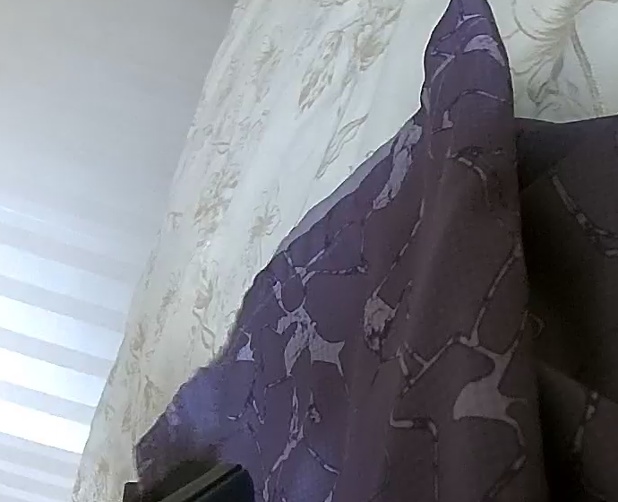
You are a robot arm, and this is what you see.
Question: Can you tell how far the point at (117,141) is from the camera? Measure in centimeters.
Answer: approx. 182.4 cm

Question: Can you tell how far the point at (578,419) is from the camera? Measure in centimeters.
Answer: approx. 10.5 cm

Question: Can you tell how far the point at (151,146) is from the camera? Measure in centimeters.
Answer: approx. 186.0 cm

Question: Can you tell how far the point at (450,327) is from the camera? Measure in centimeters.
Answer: approx. 11.1 cm

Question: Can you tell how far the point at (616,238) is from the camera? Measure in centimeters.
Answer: approx. 13.0 cm

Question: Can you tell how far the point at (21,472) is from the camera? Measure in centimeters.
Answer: approx. 175.9 cm

